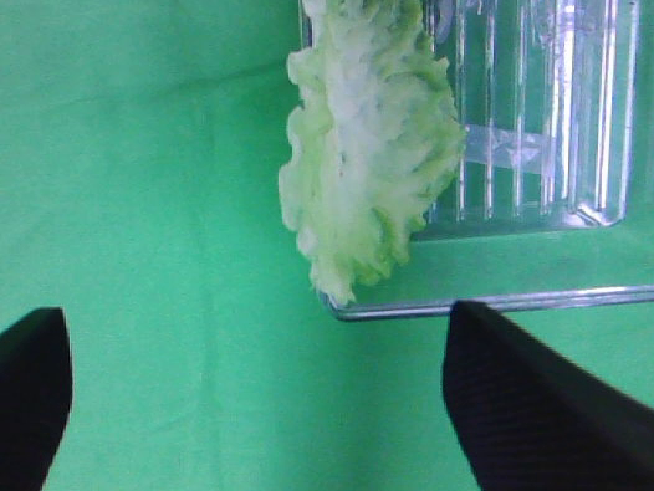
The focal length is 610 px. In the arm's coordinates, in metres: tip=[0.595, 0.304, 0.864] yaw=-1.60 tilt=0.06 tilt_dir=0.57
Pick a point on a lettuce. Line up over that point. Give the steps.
Lettuce: at (371, 153)
Where the gripper would land: (262, 163)
Gap right in the image: about 0.041 m
Gap up in the image: about 0.010 m
Image right, in the arm's axes = (cos(yaw), sin(yaw)) = (cos(-1.60), sin(-1.60)) = (-0.029, -1.000)
Image up, in the arm's axes = (-sin(yaw), cos(yaw)) = (1.000, -0.029)
Move = gap right * image right + gap up * image up = 0.041 * (-0.029, -1.000) + 0.010 * (1.000, -0.029) = (0.009, -0.041) m
Target = tip + move = (0.595, 0.304) + (0.009, -0.041) = (0.604, 0.263) m
Length of the move = sqrt(0.009^2 + (-0.041)^2) = 0.042 m
Lined up already (within 0.02 m)? 0.042 >= 0.02, so no
